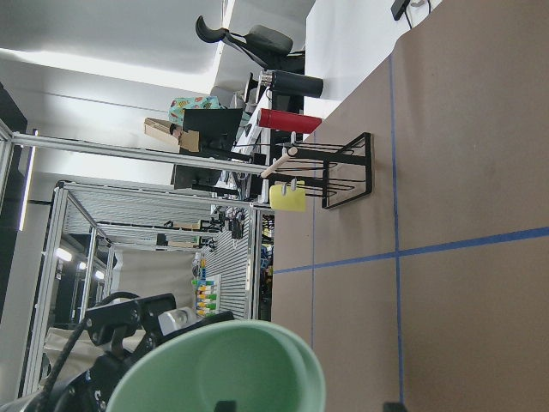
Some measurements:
Relative to the camera, the spot at [383, 234] sits at a depth of 764 mm.
The picture puts the spot at [298, 306] at a depth of 1171 mm.
The difference in camera distance, the spot at [274, 234] minus the spot at [474, 352], is 964 mm.
Between the spot at [429, 166] and the spot at [492, 219], the nearer to the camera turns out to be the spot at [492, 219].
The camera's distance to the spot at [472, 245] comes out to 541 mm.
The segment joining the spot at [472, 245] and the spot at [474, 352] has a length of 141 mm.
